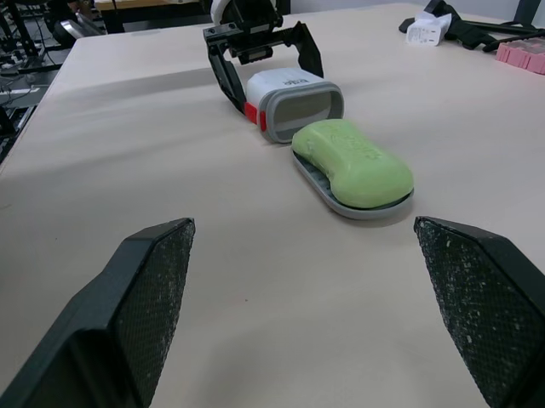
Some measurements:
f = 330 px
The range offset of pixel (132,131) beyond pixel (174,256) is 229 mm.
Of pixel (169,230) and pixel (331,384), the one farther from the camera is pixel (331,384).
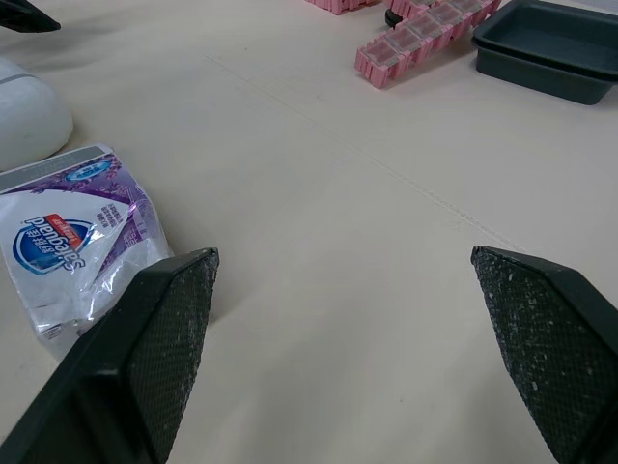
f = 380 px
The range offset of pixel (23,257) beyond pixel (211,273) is 45 mm.
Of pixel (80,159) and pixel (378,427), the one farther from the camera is pixel (80,159).
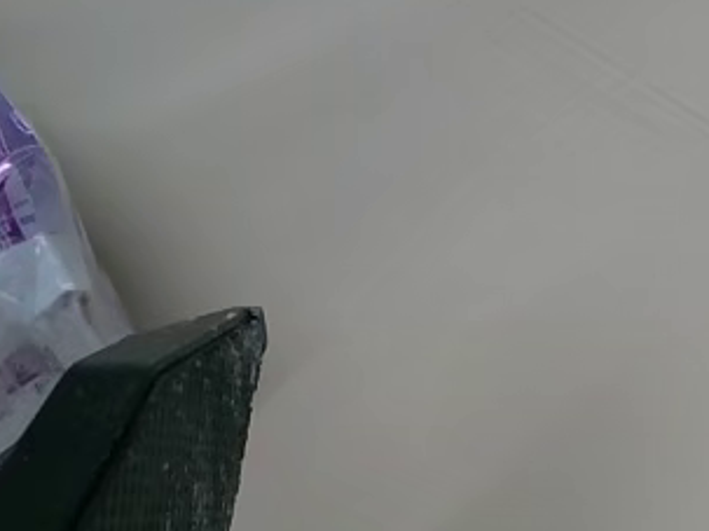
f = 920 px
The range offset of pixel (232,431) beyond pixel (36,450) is 27 mm.
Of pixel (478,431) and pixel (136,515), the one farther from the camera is pixel (478,431).
